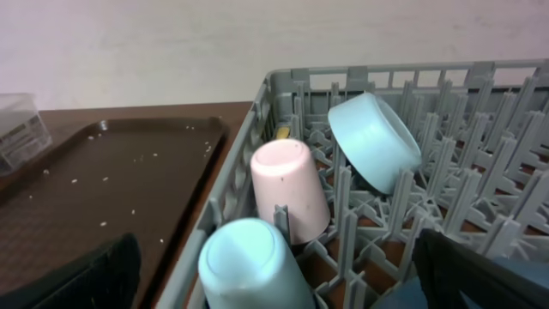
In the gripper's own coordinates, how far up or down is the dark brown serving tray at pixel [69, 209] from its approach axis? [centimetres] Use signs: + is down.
+15.2
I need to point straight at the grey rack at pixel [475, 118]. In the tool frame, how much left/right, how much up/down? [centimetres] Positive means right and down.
[+23.3, +2.5]
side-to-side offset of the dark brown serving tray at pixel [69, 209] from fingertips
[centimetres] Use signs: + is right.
-27.4
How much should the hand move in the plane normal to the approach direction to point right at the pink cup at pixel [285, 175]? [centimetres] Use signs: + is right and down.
[+1.1, +4.5]
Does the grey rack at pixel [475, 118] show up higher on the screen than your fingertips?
yes
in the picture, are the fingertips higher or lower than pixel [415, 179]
lower
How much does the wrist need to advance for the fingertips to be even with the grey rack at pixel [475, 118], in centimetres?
23.5
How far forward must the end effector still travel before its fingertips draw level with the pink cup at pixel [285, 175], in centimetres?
13.7
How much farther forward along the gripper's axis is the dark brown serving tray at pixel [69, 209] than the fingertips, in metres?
0.233
